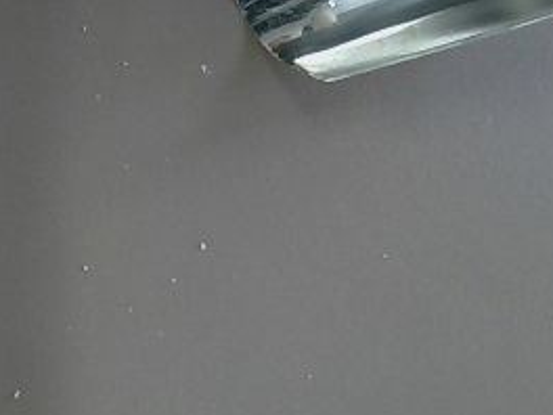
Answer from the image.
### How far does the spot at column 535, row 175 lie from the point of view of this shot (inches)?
14.0 in

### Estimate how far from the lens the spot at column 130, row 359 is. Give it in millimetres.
352 mm

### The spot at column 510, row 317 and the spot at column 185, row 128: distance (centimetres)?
13.6 cm

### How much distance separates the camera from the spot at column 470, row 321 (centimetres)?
36.1 cm

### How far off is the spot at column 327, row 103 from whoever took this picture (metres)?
0.346 m

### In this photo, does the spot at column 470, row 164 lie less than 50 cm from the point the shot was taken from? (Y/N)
Y

